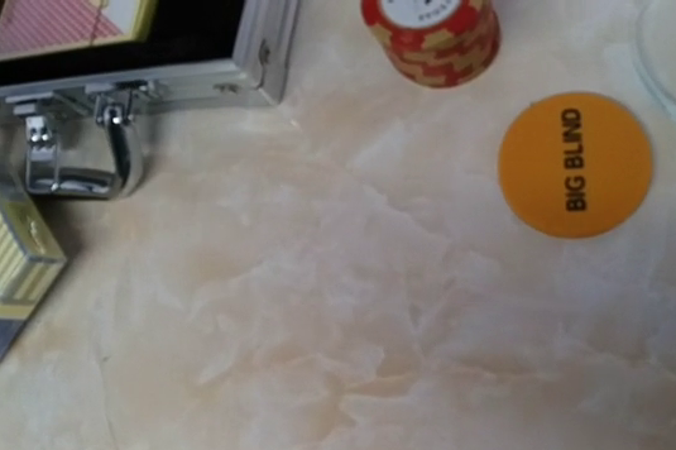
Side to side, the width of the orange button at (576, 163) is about 5 cm.
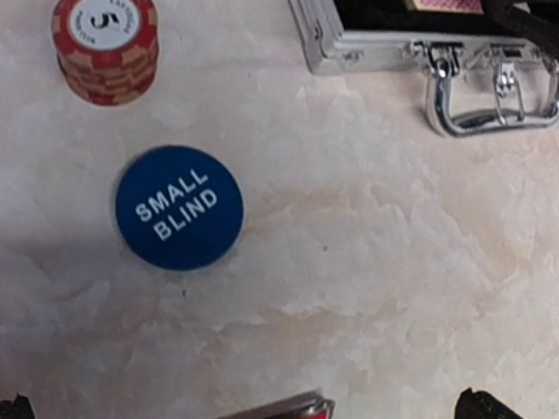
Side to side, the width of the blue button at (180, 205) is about 5 cm.
